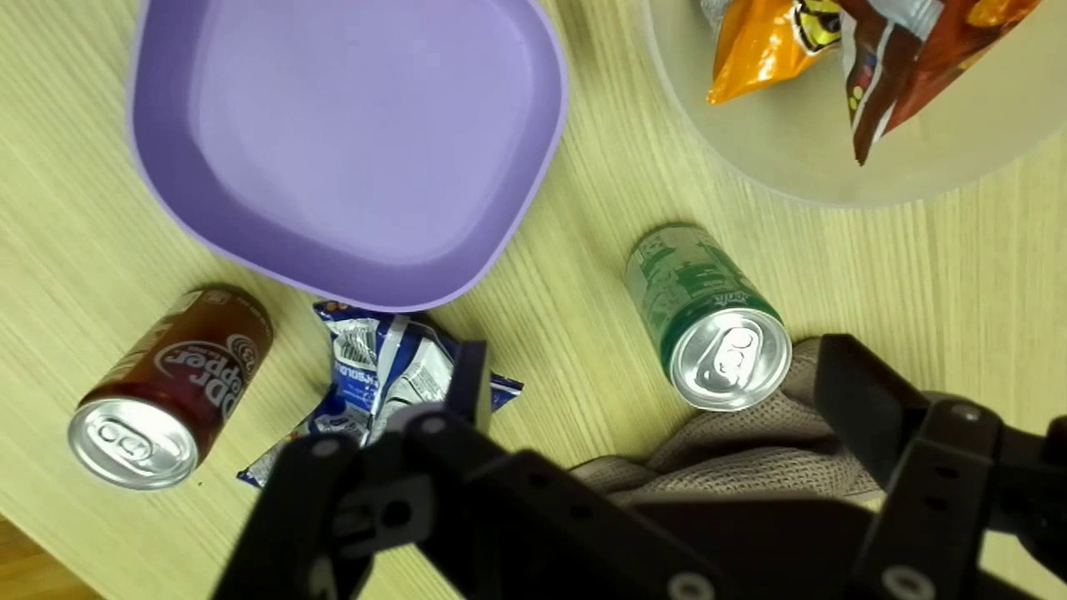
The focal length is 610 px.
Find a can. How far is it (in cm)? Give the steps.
Position in the image: (688, 291)
Edges: (658, 357), (748, 280)
Span in the image = √((748 - 658)² + (357 - 280)²) = 118 px
Actual span ≈ 5.4 cm
Distance from the camera = focal length · actual span / span in the image = 610 · 5.4 / 118 = 27.9 cm
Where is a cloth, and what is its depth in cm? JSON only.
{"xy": [751, 462], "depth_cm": 36.4}
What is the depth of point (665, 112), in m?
0.32
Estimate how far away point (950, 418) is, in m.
0.11
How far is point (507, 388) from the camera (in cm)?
34.4
